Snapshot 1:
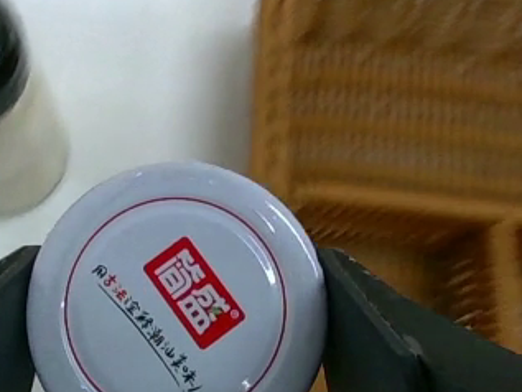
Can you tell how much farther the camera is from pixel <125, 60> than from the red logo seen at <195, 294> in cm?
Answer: Approximately 21.3 cm.
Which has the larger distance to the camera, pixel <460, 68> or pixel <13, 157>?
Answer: Pixel <460, 68>.
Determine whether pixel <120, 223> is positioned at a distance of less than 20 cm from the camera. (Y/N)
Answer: Y.
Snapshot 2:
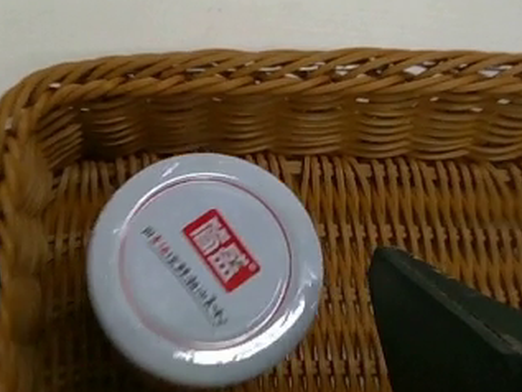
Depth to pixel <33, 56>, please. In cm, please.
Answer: Approximately 28.7 cm.
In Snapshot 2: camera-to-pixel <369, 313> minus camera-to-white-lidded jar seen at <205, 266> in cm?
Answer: Approximately 10.3 cm.
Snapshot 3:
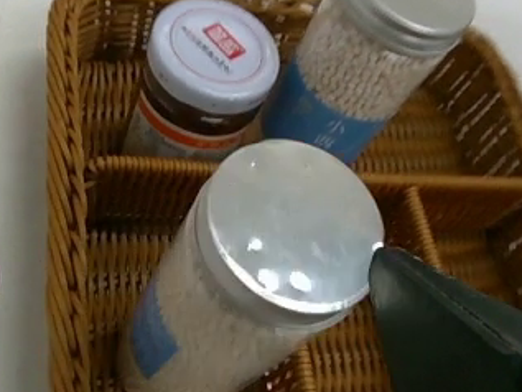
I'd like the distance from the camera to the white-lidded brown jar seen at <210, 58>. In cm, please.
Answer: Approximately 28.8 cm.
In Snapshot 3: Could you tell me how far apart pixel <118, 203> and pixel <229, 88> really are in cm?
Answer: Approximately 8.3 cm.
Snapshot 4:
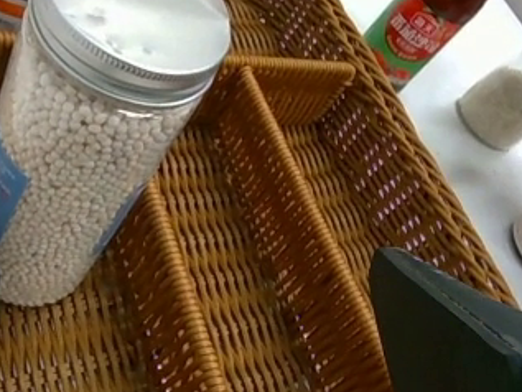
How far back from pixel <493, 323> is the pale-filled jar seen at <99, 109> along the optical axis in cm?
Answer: Approximately 7.7 cm.
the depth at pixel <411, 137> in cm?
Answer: Approximately 39.1 cm.
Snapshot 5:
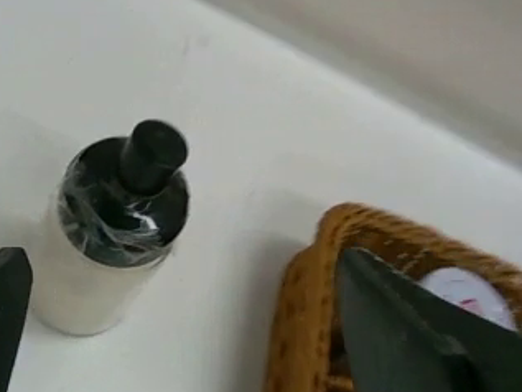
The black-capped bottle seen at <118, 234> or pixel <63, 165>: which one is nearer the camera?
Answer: The black-capped bottle seen at <118, 234>.
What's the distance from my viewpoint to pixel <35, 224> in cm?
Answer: Approximately 36.8 cm.
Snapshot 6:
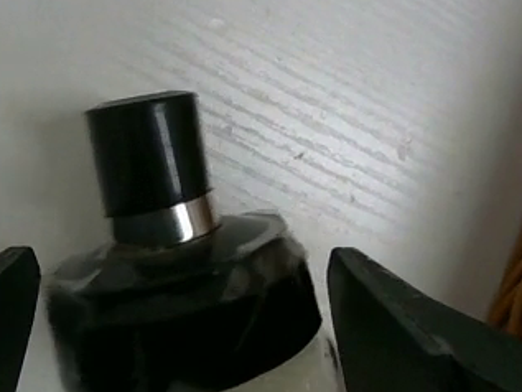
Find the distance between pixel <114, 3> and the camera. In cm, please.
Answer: Approximately 16.4 cm.
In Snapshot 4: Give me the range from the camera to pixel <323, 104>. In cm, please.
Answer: Approximately 42.1 cm.
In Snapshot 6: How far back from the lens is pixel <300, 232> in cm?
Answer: Approximately 18.7 cm.
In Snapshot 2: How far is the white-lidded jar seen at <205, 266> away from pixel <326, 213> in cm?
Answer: Approximately 12.0 cm.
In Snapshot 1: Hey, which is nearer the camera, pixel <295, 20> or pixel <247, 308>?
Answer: Pixel <247, 308>.
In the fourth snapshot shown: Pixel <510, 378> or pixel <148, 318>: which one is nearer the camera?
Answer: Pixel <510, 378>.
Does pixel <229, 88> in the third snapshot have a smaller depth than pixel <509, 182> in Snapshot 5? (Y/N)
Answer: Y.
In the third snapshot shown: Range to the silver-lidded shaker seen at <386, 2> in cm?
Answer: Approximately 26.2 cm.
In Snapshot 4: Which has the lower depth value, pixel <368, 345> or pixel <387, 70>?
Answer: Pixel <368, 345>.
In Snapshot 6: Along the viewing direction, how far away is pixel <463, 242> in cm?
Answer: Approximately 20.6 cm.
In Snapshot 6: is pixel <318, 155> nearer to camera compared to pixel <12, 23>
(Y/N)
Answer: N.
